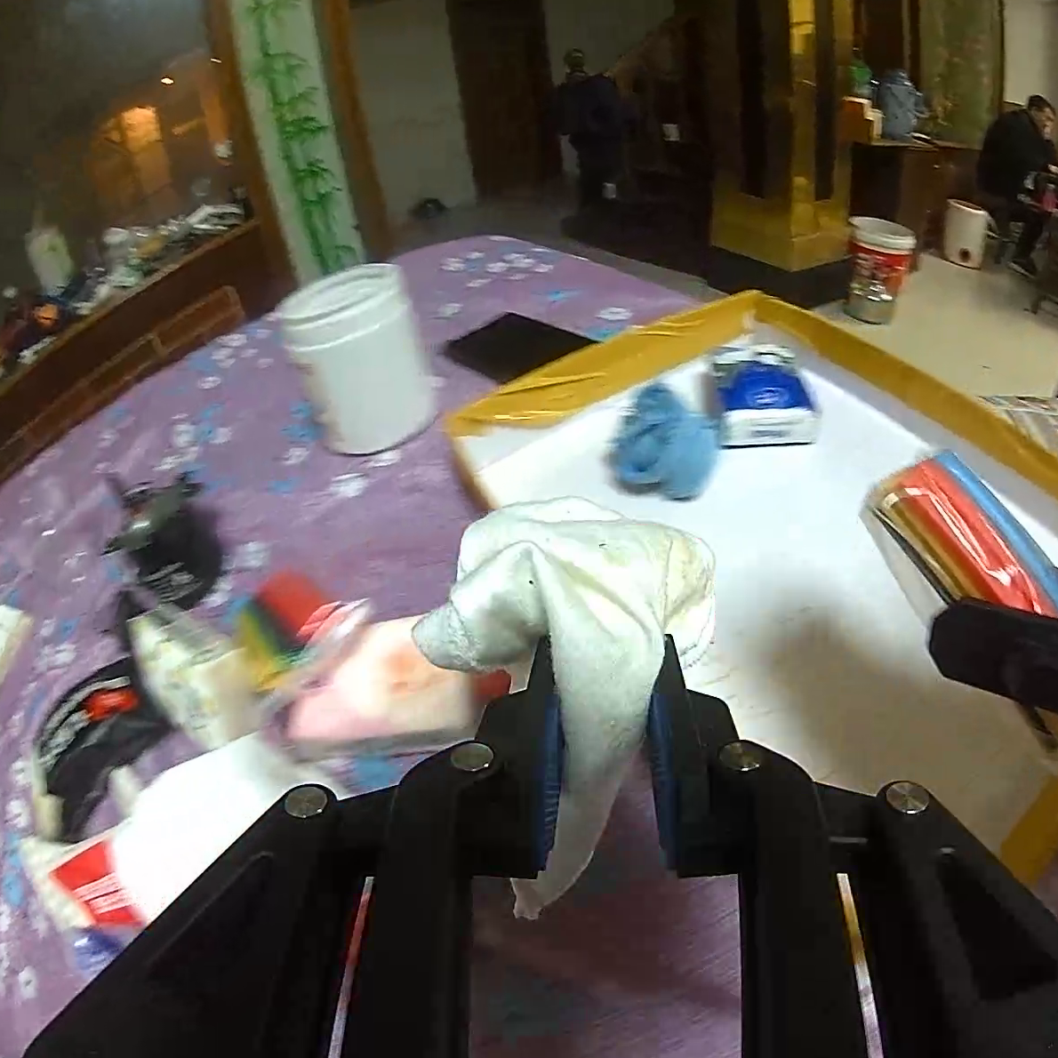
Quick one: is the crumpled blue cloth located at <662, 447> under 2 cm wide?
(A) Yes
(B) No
B
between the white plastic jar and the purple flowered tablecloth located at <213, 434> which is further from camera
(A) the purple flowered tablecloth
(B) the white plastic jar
A
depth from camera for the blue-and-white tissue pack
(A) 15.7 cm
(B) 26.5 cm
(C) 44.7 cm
B
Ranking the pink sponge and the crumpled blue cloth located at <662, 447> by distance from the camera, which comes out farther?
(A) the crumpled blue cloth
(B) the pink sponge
A
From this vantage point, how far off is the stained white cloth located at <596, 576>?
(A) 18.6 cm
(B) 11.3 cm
B
